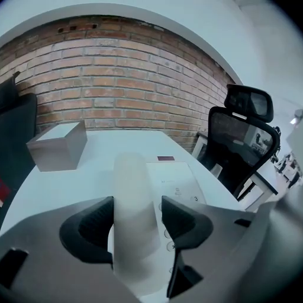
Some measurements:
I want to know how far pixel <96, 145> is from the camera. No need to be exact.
0.32 m
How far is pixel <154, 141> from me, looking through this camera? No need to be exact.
0.44 m
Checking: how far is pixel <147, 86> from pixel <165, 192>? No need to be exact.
0.56 m
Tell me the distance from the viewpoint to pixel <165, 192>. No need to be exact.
0.14 m
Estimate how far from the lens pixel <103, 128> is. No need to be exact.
0.49 m
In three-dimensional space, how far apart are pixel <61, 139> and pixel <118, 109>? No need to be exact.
0.39 m
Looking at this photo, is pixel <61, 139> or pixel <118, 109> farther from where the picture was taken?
pixel <118, 109>
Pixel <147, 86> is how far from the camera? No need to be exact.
0.47 m
